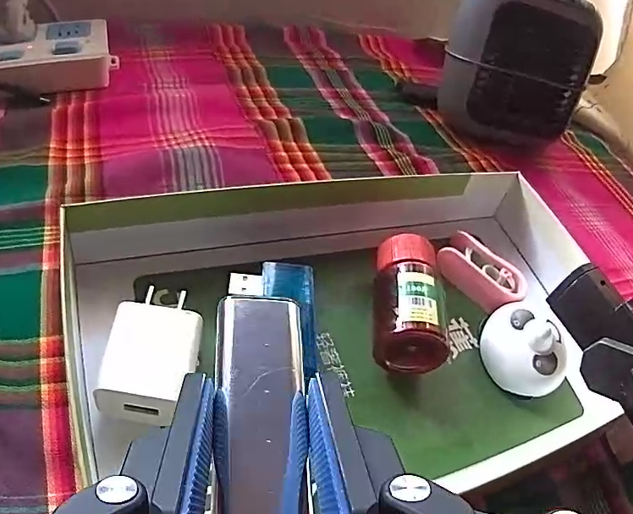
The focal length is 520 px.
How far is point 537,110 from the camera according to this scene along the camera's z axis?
36.2cm

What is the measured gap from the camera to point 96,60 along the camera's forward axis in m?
0.312

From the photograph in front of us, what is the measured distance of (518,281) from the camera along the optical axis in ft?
0.817

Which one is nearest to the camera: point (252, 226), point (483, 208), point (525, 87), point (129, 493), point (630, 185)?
point (129, 493)

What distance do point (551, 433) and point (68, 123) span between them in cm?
31.6

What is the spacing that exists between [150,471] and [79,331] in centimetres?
12.3

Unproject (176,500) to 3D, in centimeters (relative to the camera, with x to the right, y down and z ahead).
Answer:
(-2.2, 3.9, 7.5)

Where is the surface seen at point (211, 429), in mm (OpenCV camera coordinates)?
(-23, 38, 110)

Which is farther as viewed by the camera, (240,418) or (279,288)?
(279,288)

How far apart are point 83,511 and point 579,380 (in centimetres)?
23.8

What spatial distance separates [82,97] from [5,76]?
5.7 centimetres

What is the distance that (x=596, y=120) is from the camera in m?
0.471

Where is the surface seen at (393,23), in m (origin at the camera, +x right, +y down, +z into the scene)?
(0.082, -0.236, 0.489)

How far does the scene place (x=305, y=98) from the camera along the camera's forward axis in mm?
371

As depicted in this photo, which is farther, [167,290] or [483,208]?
[483,208]

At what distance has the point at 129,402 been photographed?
16.1cm

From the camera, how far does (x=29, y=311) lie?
193 millimetres

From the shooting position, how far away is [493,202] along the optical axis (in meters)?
0.297

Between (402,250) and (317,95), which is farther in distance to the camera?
(317,95)

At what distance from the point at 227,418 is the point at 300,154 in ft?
0.739

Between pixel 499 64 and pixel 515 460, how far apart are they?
0.265m

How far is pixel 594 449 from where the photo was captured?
0.209 metres

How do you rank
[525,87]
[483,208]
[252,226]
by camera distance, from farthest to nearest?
[525,87] → [483,208] → [252,226]
